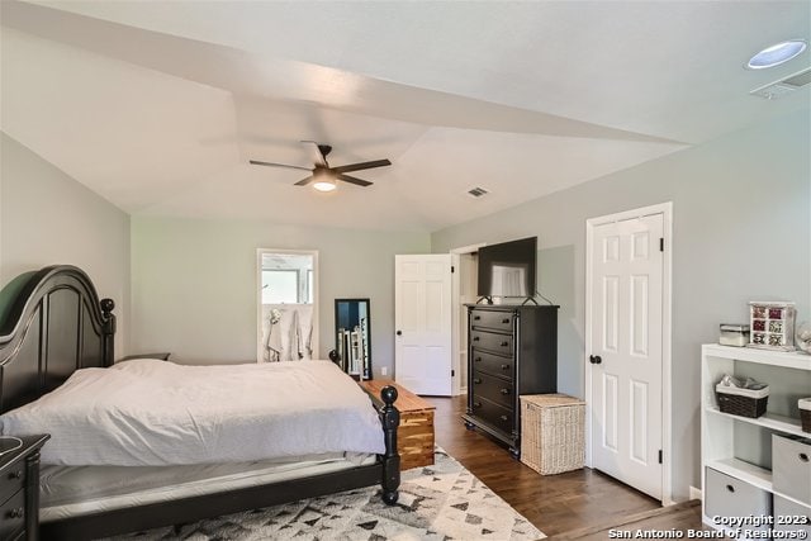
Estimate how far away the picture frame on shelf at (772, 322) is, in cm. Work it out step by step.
Opposite edges: (772, 301), (772, 348)
Physical size ≈ 26.1 cm
Apparent size = 348 − 301 = 47 px
Focal length ≈ 400 px
Distance from the camera = focal length × physical size / apparent size = 400 × 26.1 / 47 = 222.1 cm
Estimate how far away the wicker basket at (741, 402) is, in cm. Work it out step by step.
Opposite edges: (715, 399), (768, 402)
Physical size ≈ 29.7 cm
Apparent size = √((768 − 715)² + (402 − 399)²) = 53 px
Distance from the camera = focal length × physical size / apparent size = 400 × 29.7 / 53 = 224.2 cm
